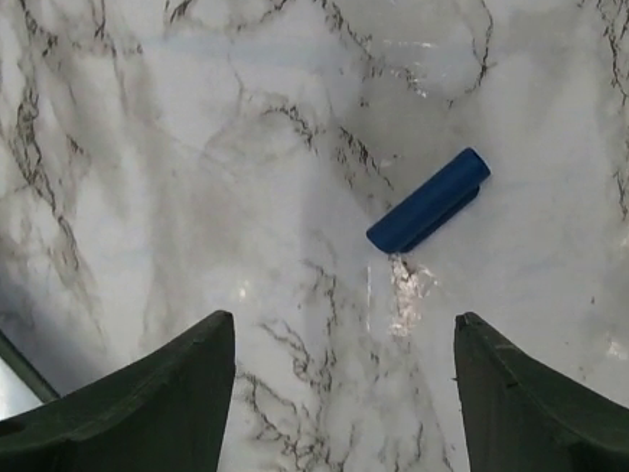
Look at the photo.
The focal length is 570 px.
How far to the side of the end effector does the blue marker cap located at column 439, row 199 lie? Tell me briefly.
=> 1.1 in right or so.
Along the approach direction, how far must the gripper still advance to reach the blue marker cap located at column 439, row 199? Tell me briefly.
=> The blue marker cap located at column 439, row 199 is 1.7 in ahead.
